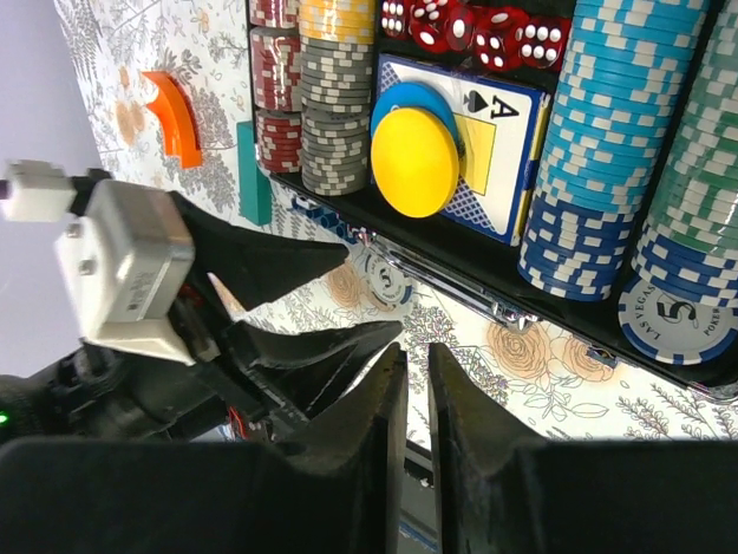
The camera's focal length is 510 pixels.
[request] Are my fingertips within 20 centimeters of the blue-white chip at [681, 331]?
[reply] yes
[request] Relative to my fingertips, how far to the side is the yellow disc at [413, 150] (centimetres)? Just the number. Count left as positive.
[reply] +0.2
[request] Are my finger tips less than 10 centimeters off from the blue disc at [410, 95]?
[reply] no
